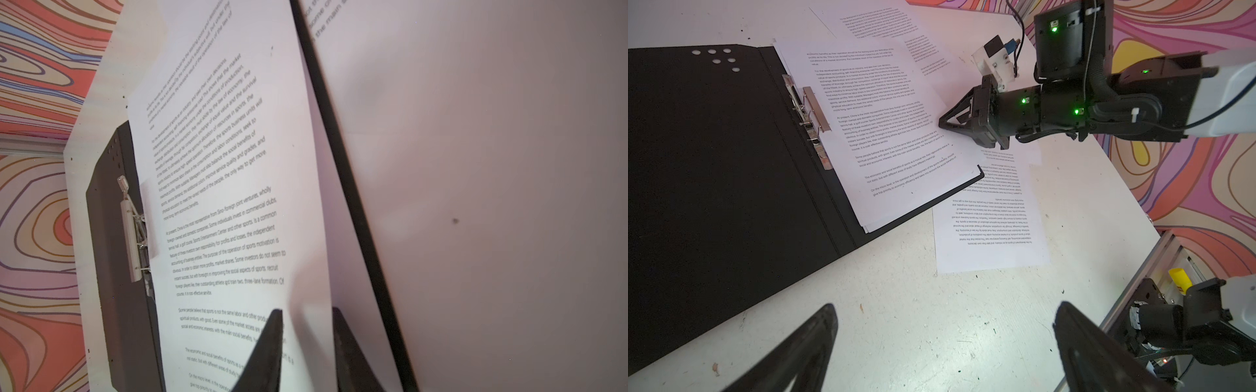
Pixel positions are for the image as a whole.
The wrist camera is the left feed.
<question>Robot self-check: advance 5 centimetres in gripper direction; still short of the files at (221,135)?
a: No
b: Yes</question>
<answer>b: Yes</answer>
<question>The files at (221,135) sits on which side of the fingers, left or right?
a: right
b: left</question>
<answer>b: left</answer>
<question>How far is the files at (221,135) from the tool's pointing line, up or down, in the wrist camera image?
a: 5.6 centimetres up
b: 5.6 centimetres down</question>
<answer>a: 5.6 centimetres up</answer>
